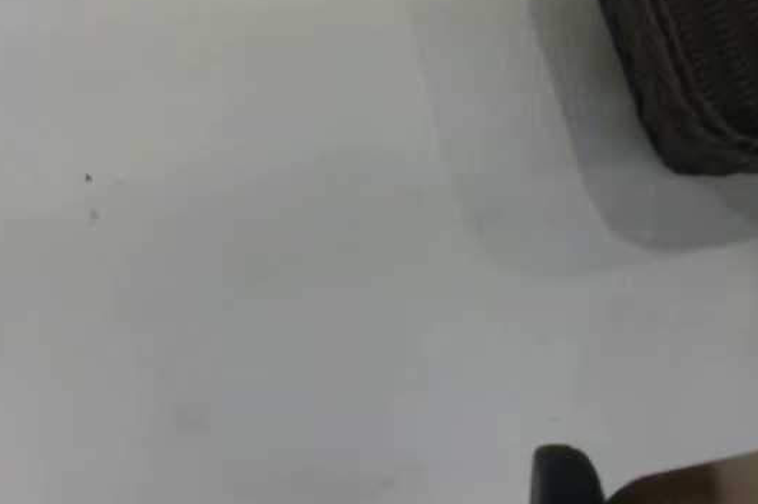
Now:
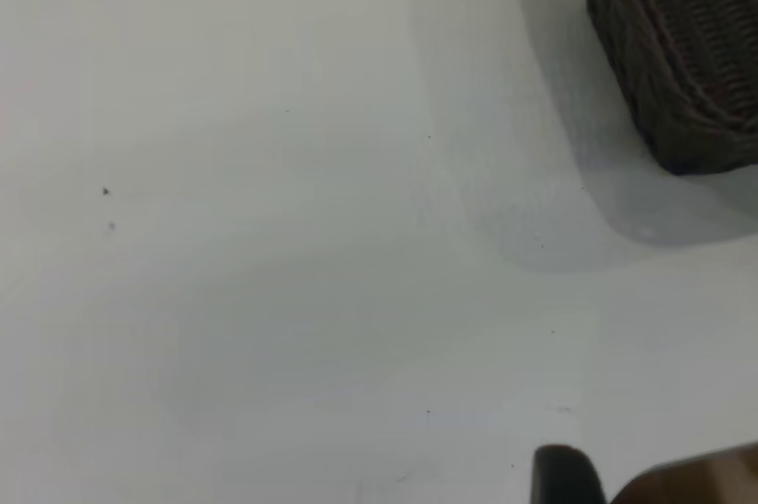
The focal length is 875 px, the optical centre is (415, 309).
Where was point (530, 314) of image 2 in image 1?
[524, 319]
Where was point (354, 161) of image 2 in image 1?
[348, 151]
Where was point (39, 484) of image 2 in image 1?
[25, 485]
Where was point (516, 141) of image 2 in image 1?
[516, 133]
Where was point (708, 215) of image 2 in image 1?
[710, 218]
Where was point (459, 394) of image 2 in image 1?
[449, 401]
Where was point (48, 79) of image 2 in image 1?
[28, 55]
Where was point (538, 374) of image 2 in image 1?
[529, 381]
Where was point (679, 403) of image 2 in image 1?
[671, 414]
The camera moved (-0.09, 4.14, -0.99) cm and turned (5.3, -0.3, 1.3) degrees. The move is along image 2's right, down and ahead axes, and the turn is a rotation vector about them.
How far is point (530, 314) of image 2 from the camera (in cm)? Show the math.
In image 1: (524, 319)
Lens distortion: small
Corrected for the turn = (524, 319) rotated by (-5.3, 0.3, -1.3) degrees = (530, 398)
Disparity in y = 398 - 314 = 84 px
Pixels from centre = 398 - 309 = 89 px
Depth = (focal length · move down - pixels from centre · move ahead) / disparity = (875 · 4.14 - 89 · (-0.99)) / 84 = (3622.5 - (-88.11)) / 84 = 3710.61 / 84 = 44.2 cm
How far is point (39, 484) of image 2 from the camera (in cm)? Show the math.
In image 1: (25, 485)
Lens distortion: small
Corrected for the turn = (25, 485) rotated by (-5.3, 0.3, -1.3) degrees = (26, 580)
Disparity in y = 580 - 484 = 96 px
Pixels from centre = 580 - 309 = 271 px
Depth = (focal length · move down - pixels from centre · move ahead) / disparity = (875 · 4.14 - 271 · (-0.99)) / 96 = (3622.5 - (-268.29)) / 96 = 3890.79 / 96 = 40.5 cm
